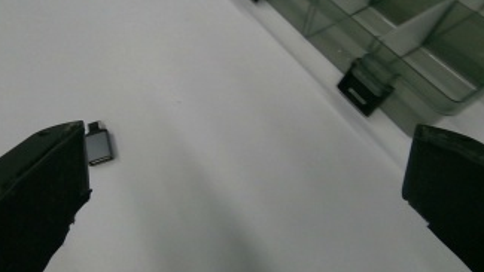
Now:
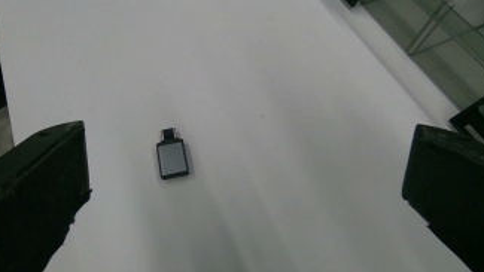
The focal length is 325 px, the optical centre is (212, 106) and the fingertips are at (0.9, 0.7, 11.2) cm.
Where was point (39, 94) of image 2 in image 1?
out of view
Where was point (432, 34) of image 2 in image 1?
[316, 17]
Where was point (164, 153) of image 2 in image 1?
[90, 142]
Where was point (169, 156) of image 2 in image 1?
[94, 145]
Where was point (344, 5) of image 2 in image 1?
[250, 1]
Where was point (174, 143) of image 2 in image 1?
[99, 133]
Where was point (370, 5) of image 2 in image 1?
out of view
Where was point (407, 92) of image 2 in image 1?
[305, 69]
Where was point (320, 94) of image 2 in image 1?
[231, 79]
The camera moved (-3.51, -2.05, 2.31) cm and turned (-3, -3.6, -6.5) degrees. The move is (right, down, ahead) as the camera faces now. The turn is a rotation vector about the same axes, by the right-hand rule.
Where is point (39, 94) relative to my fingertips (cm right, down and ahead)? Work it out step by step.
Same point in image 1: out of view, so can't triangulate
Depth ≈ 19.6 cm
Right of the camera = (x - centre x) × depth / focal length = (39 - 212) × 19.6 / 325 = -10.4 cm
Down from the camera = (y - centre y) × depth / focal length = (94 - 106) × 19.6 / 325 = -0.7 cm
From the fingertips = (right, down, depth) - fingertips = (-10.4, -0.7, 19.6) - (0.9, 0.7, 11.2) = (-11.3, -1.4, 8.4) cm
Is that point where the fingertips would close? no
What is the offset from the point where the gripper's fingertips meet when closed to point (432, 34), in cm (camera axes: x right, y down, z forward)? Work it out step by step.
Same point in image 1: (316, 17)
Lens distortion: small
Without the rotation = (316, 17) rotated by (3, 3.6, 6.5) degrees = (352, 10)
Parallax in x = 352 - 432 = -80 px
Pixels from centre = 352 - 212 = 140 px
Depth = (focal length × move right - pixels from centre × move ahead) / parallax = (325 × (-3.51) - 140 × 2.31) / (-80) = (-1140.75 - 323.4) / (-80) = -1464.15 / (-80) = 18.3 cm
Right of the camera ≈ 12.6 cm
Down from the camera ≈ -4.1 cm
From the fingertips = (right, down, depth) - fingertips = (12.6, -4.1, 18.3) - (0.9, 0.7, 11.2) = (11.7, -4.8, 7.1) cm
Is that point where the fingertips would close? no
